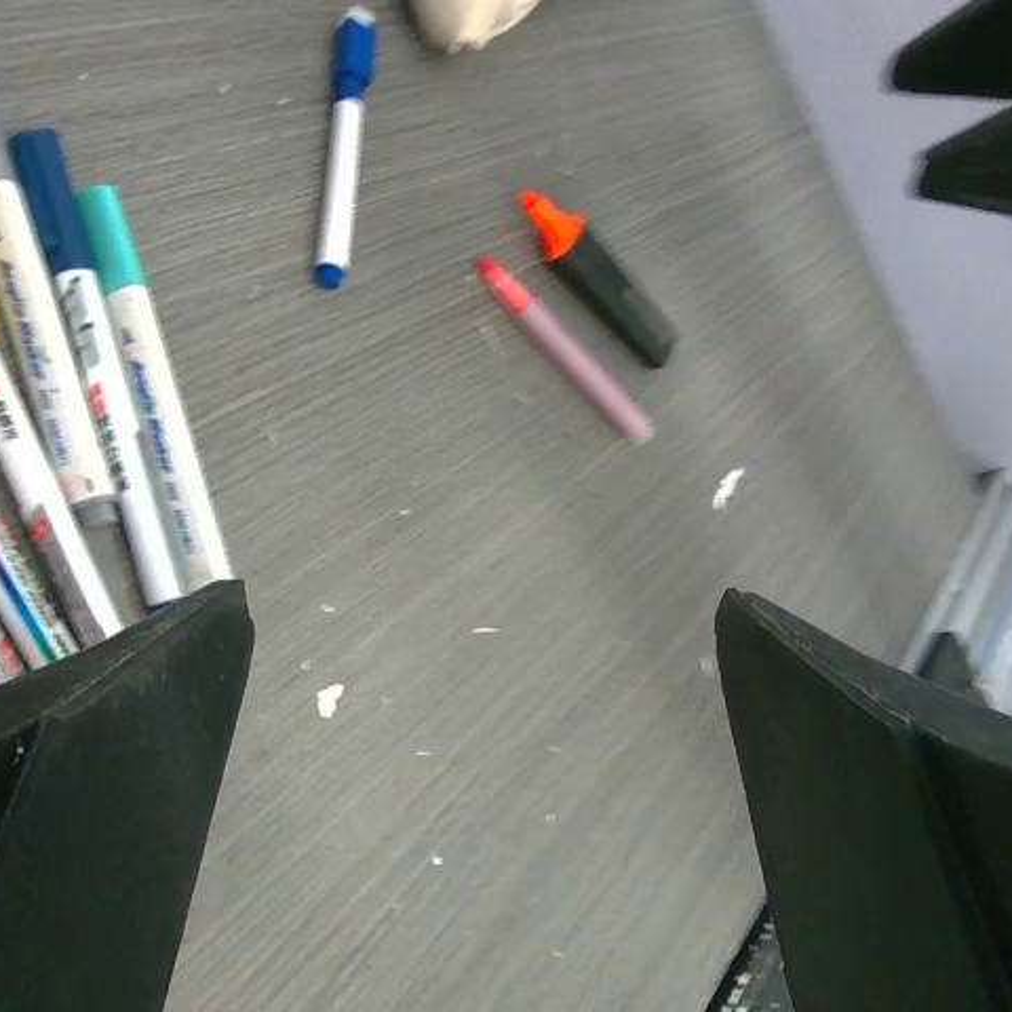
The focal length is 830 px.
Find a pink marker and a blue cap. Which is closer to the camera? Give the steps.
Pink marker: at (532, 315), depth ~ 33.2 cm
Blue cap: at (36, 148), depth ~ 21.9 cm
Compare the depths: 21.9 < 33.2
Closer to the camera: blue cap
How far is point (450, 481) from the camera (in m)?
0.296
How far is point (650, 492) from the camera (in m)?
0.366
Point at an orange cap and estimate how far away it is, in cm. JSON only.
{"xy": [561, 230], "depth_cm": 34.4}
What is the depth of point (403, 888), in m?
0.251
